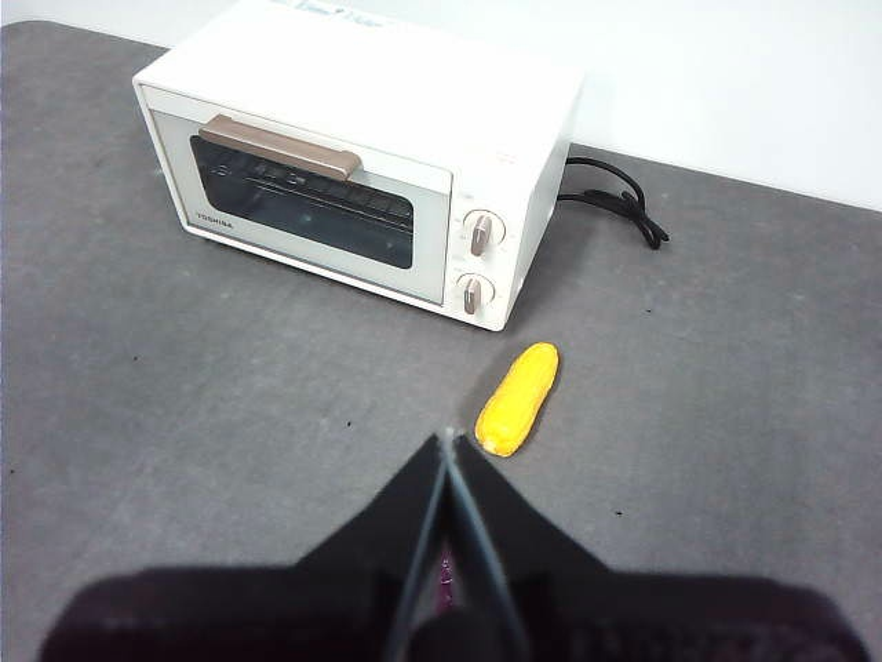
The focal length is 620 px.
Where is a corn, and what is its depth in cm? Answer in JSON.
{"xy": [510, 413], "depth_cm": 53.7}
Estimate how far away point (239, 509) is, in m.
0.503
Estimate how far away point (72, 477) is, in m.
0.508
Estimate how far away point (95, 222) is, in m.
0.700
